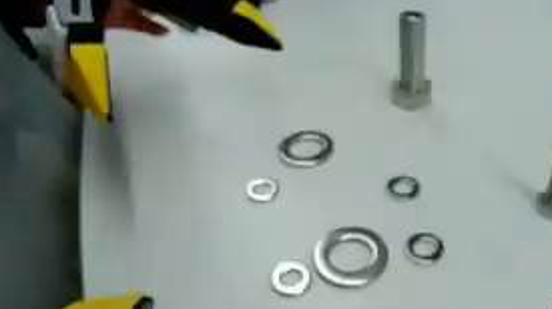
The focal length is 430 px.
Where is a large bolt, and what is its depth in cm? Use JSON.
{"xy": [410, 91], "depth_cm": 29.8}
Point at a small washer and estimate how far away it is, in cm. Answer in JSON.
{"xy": [290, 281], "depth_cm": 18.5}
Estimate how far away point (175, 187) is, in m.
0.245
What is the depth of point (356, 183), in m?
0.239
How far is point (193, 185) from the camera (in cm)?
24.6
